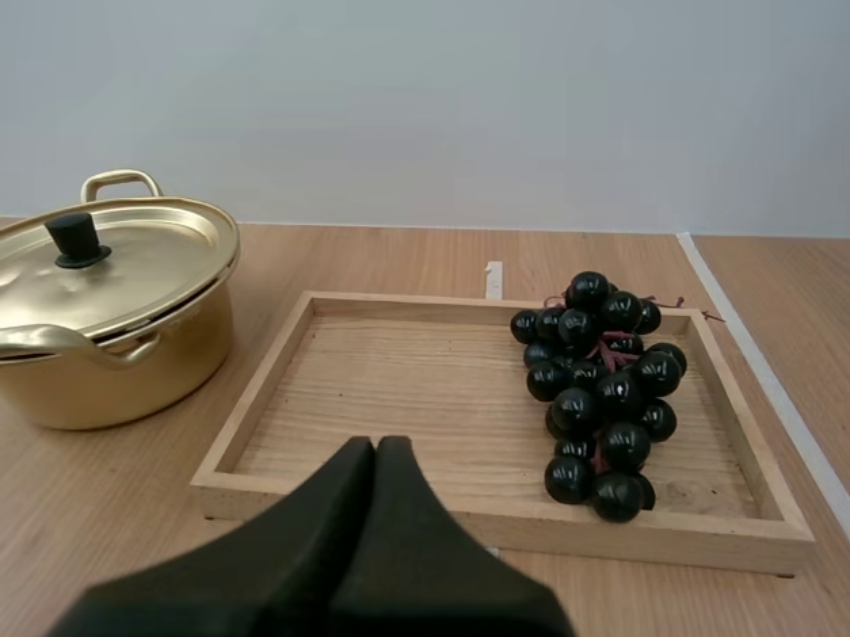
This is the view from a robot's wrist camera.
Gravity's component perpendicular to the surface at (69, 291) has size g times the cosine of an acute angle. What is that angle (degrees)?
around 8 deg
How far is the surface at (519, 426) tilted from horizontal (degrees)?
around 0 deg
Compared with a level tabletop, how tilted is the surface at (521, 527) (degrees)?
around 85 deg
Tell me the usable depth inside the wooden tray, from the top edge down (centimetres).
around 1.6 cm
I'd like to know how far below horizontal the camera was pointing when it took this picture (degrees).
around 36 deg
